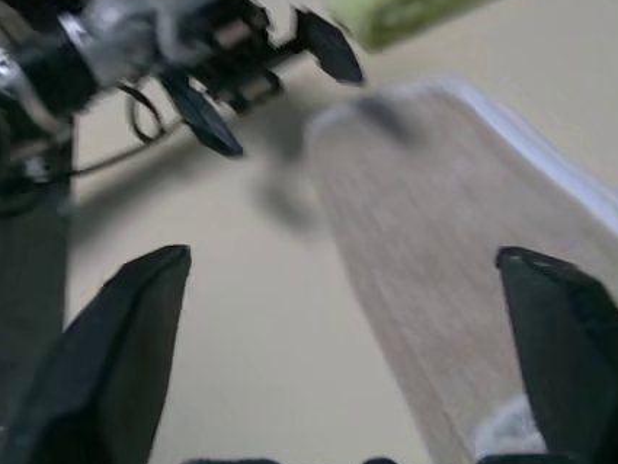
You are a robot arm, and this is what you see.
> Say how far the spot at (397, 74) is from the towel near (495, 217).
Around 0.171 m
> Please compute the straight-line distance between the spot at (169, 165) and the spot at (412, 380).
Around 0.264 m
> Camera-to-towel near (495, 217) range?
Around 0.276 m
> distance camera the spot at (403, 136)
Around 0.348 m
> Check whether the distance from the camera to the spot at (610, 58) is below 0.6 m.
Yes
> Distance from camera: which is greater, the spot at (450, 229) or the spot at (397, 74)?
The spot at (397, 74)
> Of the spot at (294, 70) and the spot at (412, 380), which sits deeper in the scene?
The spot at (294, 70)
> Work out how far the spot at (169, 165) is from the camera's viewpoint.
Around 0.422 m
